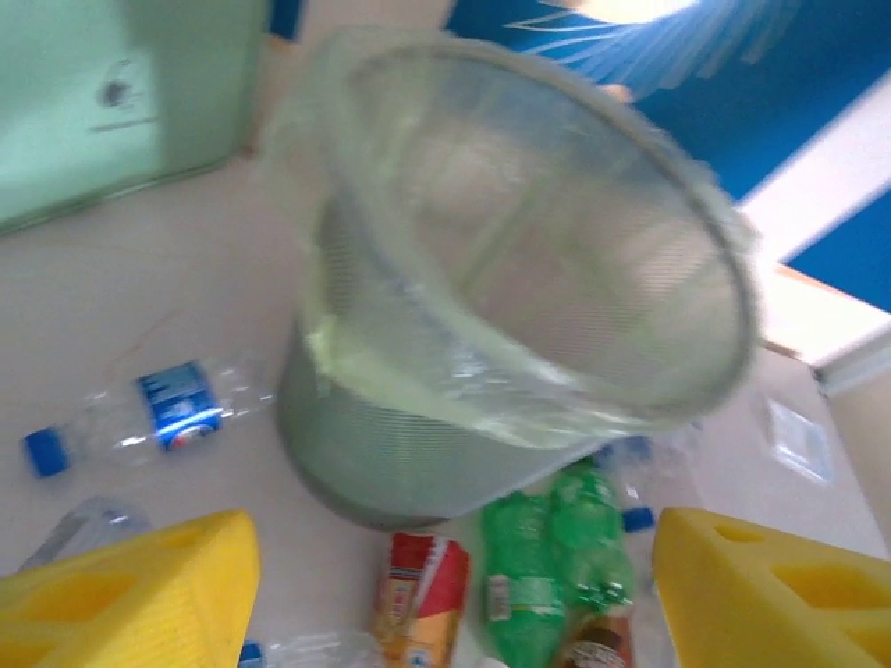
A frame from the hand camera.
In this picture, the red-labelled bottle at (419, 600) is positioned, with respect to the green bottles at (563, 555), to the left.
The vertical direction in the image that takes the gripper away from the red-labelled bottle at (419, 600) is up.
